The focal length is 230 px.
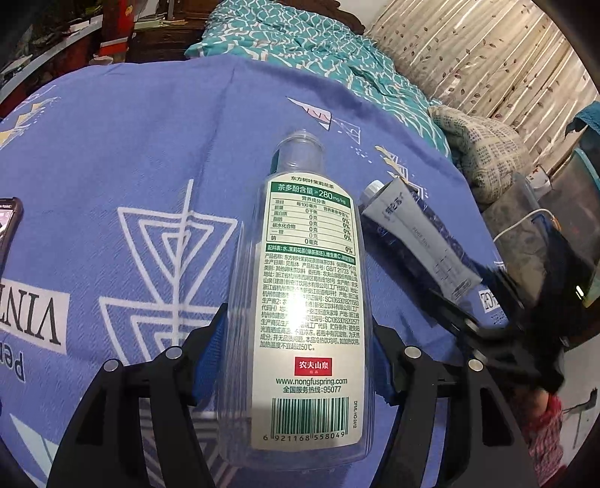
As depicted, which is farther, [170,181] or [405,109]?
[405,109]

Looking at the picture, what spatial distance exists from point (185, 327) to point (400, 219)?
0.166m

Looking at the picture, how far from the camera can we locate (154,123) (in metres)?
0.173

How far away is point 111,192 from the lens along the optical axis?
12.4 cm

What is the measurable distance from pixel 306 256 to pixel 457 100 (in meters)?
1.749

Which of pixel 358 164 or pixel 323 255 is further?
pixel 358 164

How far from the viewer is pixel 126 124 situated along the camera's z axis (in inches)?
6.27

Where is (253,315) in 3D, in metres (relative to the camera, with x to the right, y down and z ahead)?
(-0.015, 0.023, 0.081)

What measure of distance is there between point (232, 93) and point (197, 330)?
311 mm

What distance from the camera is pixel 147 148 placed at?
15.5cm

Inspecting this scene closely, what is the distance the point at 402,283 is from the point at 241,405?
0.175 meters

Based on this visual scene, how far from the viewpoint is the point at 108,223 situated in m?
0.114

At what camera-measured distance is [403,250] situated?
0.173 metres

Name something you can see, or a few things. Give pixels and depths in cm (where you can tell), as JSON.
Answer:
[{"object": "phone", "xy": [7, 221]}, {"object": "carton", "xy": [416, 240], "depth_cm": 16.5}, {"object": "blue printed bedspread", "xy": [112, 150], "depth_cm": 14.0}]

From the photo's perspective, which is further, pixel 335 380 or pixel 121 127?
pixel 121 127

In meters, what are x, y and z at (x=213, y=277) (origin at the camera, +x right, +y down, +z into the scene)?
(-0.048, 0.015, 0.130)

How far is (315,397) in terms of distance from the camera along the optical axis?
0.223 ft

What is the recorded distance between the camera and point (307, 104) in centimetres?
33.8
